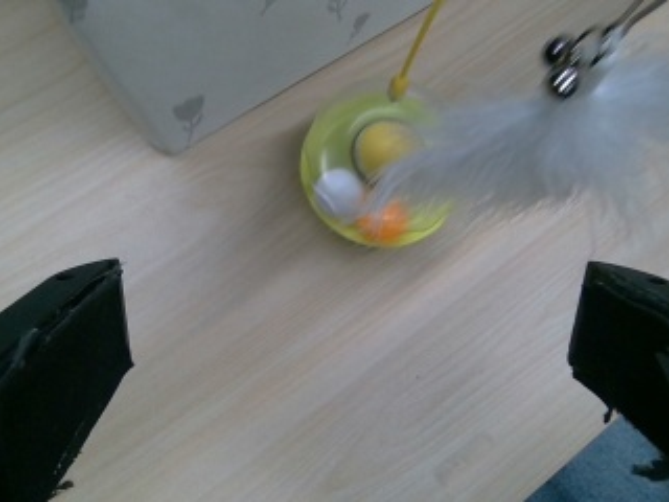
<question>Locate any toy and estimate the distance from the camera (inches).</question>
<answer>366,183, 9.1 inches</answer>
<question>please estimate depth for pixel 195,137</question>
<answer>10.5 inches</answer>
